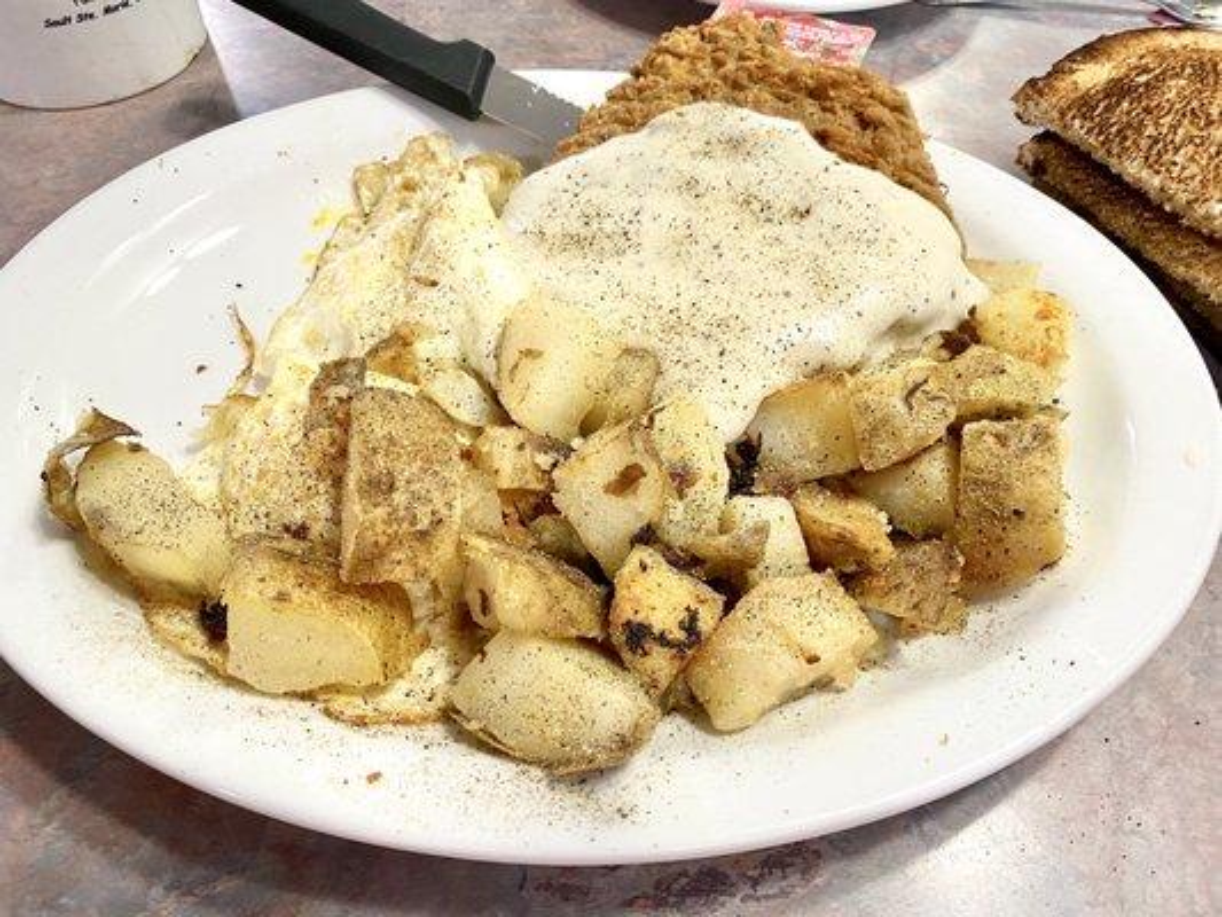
The diced fried potato at x=553, y=702 appears at a camera distance of 0.410 meters.
A ruler laid along the diced fried potato at x=553, y=702 would read about 0.043 meters.
